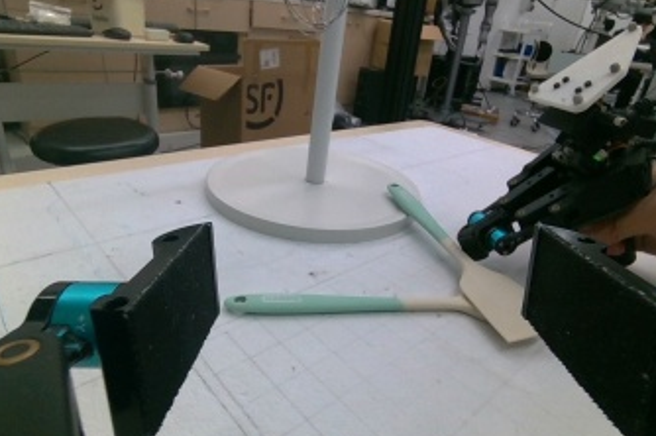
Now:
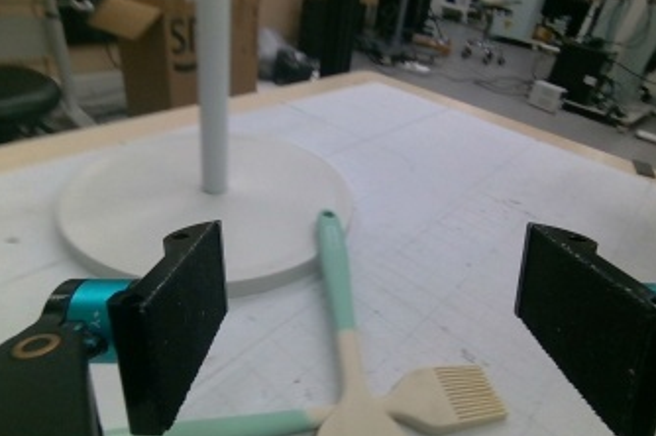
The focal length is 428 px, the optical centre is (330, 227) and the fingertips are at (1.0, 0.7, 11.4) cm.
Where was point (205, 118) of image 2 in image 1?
[314, 133]
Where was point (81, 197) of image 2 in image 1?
[223, 179]
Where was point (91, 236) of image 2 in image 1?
[235, 201]
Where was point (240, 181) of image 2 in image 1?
[333, 178]
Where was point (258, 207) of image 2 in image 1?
[349, 193]
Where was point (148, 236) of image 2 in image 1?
[274, 205]
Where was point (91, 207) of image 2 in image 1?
[231, 185]
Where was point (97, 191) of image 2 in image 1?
[232, 177]
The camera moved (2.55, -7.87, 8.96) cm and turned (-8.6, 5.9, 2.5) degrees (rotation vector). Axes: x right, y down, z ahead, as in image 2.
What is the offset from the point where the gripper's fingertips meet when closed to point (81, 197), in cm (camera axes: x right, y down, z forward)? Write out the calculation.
Match in image 1: (223, 179)
Lens distortion: small
Corrected for the turn = (223, 179) rotated by (8.6, -5.9, -2.5) degrees = (167, 116)
Parallax in x = 167 − 81 = 86 px
Pixels from centre = 167 − 330 = -163 px
Depth = (focal length × move right − pixels from centre × move ahead) / parallax = (428 × 2.55 − (-163) × 8.96) / 86 = (1091.4 − (-1460.48)) / 86 = 2551.88 / 86 = 29.7 cm
Right of the camera = (x − centre x) × depth / focal length = (81 − 330) × 29.7 / 428 = -17.3 cm
Down from the camera = (y − centre y) × depth / focal length = (197 − 227) × 29.7 / 428 = -2.1 cm
Offset = (right, down, depth) − fingertips = (-17.3, -2.1, 29.7) − (1.0, 0.7, 11.4) = (-18.3, -2.8, 18.3) cm
Between the fingers? no
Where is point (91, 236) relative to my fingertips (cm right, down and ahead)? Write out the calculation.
Match in image 1: (235, 201)
Lens distortion: small
Corrected for the turn = (235, 201) rotated by (8.6, -5.9, -2.5) degrees = (182, 139)
Parallax in y = 139 − 236 = -97 px
Pixels from centre = 139 − 227 = -88 px
Depth = (focal length × move down − pixels from centre × move ahead) / parallax = (428 × (-7.87) − (-88) × 8.96) / (-97) = (-3368.36 − (-788.48)) / (-97) = -2579.88 / (-97) = 26.6 cm
Right of the camera ≈ -15.0 cm
Down from the camera ≈ 0.6 cm
Offset = (right, down, depth) − fingertips = (-15.0, 0.6, 26.6) − (1.0, 0.7, 11.4) = (-16.0, -0.1, 15.2) cm
Between the fingers? no
